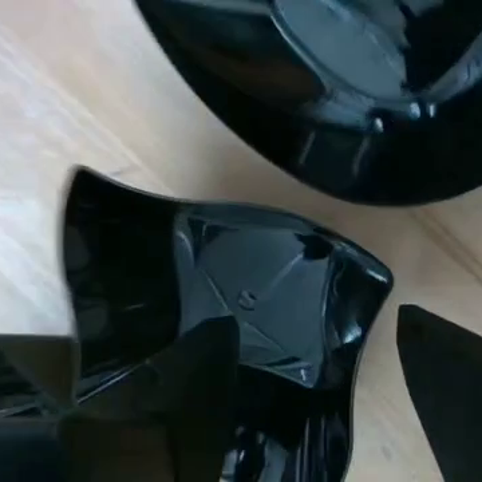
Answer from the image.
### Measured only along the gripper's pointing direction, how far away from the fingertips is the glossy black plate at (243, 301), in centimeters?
about 2.3 cm

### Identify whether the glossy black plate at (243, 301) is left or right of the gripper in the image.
left

